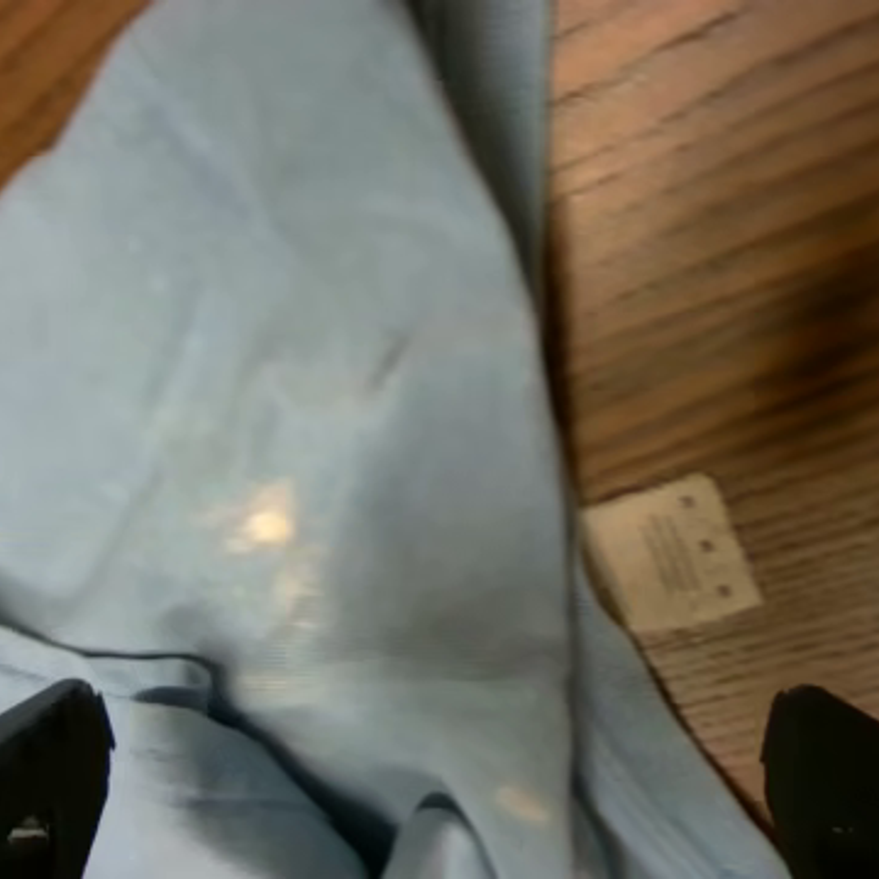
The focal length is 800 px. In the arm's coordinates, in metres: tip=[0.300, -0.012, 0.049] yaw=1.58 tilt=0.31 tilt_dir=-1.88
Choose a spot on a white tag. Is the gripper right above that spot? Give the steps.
White tag: at (672, 562)
Spot straight below the gripper: (520, 538)
Error right in the image ≈ 0.027 m
Error up in the image ≈ -0.003 m
Image right, in the arm's axes = (cos(yaw), sin(yaw)) = (cos(1.58), sin(1.58)) = (-0.009, 1.000)
Image up, in the arm's axes = (-sin(yaw), cos(yaw)) = (-1.000, -0.009)
Move = error right · image right + error up · image up = 0.027 · (-0.009, 1.000) + (-0.003) · (-1.000, -0.009) = (0.003, 0.027) m
Goal = tip + move = (0.300, -0.012) + (0.003, 0.027) = (0.303, 0.015) m
Length of the move = √(0.003² + 0.027²) = 0.027 m
Lined up (within 0.02 m)? 0.027 ≥ 0.02, so no
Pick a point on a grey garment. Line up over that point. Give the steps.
Grey garment: at (201, 452)
Spot straight below the gripper: (520, 538)
Error right in the image ≈ -0.066 m
Error up in the image ≈ 0.009 m
Image right, in the arm's axes = (cos(yaw), sin(yaw)) = (cos(1.58), sin(1.58)) = (-0.009, 1.000)
Image up, in the arm's axes = (-sin(yaw), cos(yaw)) = (-1.000, -0.009)
Move = error right · image right + error up · image up = -0.066 · (-0.009, 1.000) + 0.009 · (-1.000, -0.009) = (-0.008, -0.066) m
Goal = tip + move = (0.300, -0.012) + (-0.008, -0.066) = (0.292, -0.078) m
Length of the move = √((-0.008)² + (-0.066)²) = 0.066 m
Lined up before the move (within 0.02 m)? 0.066 ≥ 0.02, so no
